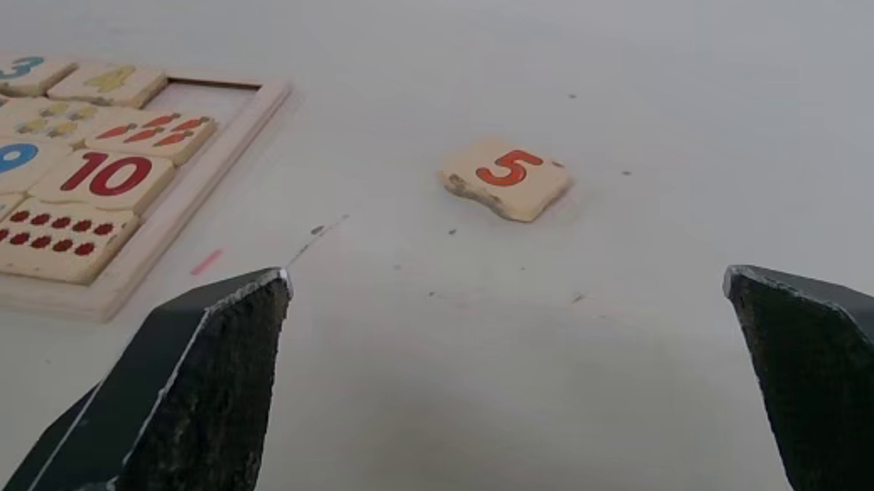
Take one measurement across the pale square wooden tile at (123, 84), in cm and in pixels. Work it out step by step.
Actual size ≈ 3.8 cm
Endpoints: (62, 79), (160, 88)
Size in the image = √((160 - 62)² + (88 - 79)²) = 98 px
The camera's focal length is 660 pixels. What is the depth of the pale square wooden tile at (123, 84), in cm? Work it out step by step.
Depth = focal length × actual size / size in the image = 660 × 3.8 / 98 = 25.6 cm
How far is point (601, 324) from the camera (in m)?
0.16
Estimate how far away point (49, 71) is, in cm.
24.6
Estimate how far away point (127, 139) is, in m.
0.21
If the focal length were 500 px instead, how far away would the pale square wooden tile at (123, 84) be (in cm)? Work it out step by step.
Depth = focal length × actual size / size in the image = 500 × 3.8 / 98 = 19.4 cm
